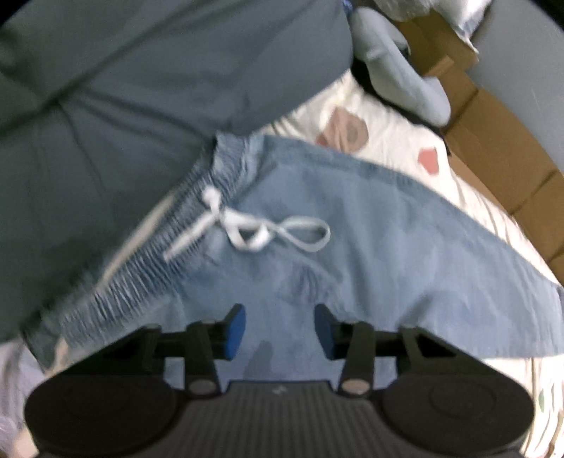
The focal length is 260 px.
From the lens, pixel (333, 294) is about 272mm away.
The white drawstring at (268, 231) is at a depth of 286mm.
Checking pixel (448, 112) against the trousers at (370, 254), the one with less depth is the trousers at (370, 254).
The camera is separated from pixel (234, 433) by 44mm.
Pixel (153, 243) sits 253mm from the camera.
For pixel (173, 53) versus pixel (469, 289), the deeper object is pixel (469, 289).
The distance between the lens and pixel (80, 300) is 198mm.
